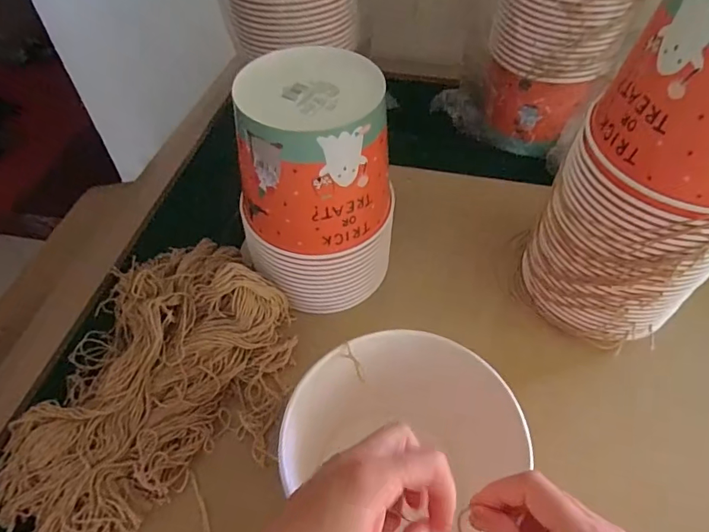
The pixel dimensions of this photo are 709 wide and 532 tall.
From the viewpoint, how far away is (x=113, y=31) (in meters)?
1.080

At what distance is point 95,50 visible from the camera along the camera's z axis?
1068mm

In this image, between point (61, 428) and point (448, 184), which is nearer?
point (61, 428)

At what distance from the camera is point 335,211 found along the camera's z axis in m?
0.422

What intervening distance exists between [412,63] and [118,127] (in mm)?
787

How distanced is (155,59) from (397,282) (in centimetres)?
100.1

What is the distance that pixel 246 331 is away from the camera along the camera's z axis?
45.8cm

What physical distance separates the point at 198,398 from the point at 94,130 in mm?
970

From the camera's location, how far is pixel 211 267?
0.507 meters

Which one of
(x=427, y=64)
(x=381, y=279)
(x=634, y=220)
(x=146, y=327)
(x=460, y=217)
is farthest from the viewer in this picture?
(x=427, y=64)

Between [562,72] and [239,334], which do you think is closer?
[239,334]

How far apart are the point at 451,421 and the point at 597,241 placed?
0.735 ft

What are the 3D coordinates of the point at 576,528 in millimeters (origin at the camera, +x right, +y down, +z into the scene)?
(112, 133, 239)

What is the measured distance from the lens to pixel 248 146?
1.312ft

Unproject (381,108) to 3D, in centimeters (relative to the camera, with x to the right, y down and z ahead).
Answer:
(2.2, -13.1, 39.6)

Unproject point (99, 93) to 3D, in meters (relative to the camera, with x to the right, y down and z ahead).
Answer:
(-0.601, -0.406, 1.115)

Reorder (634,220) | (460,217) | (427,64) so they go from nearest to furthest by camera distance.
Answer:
(634,220) → (460,217) → (427,64)

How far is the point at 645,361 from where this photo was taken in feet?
1.589

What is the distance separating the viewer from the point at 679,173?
0.349m

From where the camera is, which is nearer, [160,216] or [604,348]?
[604,348]

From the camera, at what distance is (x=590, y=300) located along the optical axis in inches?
18.55

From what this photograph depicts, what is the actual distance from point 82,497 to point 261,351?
0.191m

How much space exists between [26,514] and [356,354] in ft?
1.048
